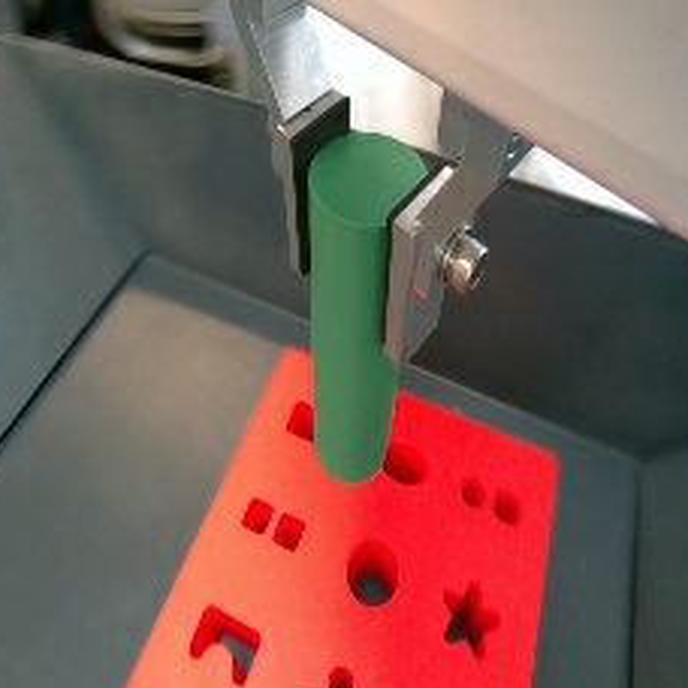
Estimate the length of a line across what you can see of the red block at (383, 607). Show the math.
Real span ≈ 22.6 cm
Opposite edges: (201, 531), (530, 668)
Span in the image = √((530 − 201)² + (668 − 531)²) = 356 px
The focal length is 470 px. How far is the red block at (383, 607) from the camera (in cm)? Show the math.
Depth = focal length × real span ÷ span in the image = 470 × 22.6 ÷ 356 = 29.8 cm
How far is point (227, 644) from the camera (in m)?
0.34
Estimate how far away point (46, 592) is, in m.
0.36
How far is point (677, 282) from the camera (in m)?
0.33
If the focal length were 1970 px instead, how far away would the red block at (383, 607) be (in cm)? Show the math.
Depth = focal length × real span ÷ span in the image = 1970 × 22.6 ÷ 356 = 125.1 cm
